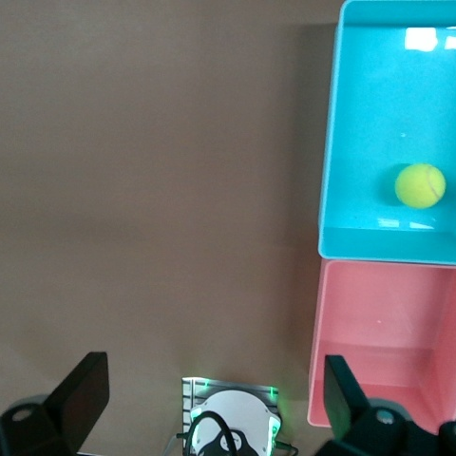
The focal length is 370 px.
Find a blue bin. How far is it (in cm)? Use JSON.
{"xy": [438, 81], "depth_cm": 51.1}
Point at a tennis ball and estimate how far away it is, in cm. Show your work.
Location: (419, 182)
Edge pixels: (420, 163), (420, 208)
Span in the image = 208 - 163 = 45 px
Actual span ~ 6.3 cm
Depth = focal length * actual span / span in the image = 370 * 6.3 / 45 = 51.8 cm
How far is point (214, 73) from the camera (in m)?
0.534
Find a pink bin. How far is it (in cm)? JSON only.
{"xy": [407, 323], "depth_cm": 65.1}
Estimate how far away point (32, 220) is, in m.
0.644
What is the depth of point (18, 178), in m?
0.617
